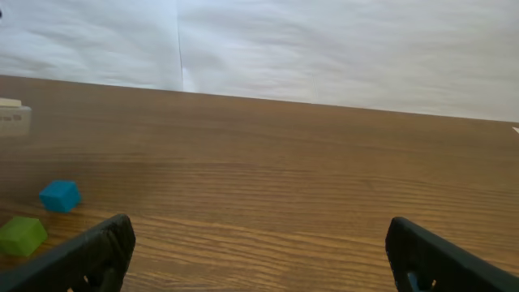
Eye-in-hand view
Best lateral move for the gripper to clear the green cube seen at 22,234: right.
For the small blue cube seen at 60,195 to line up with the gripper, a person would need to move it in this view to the right.
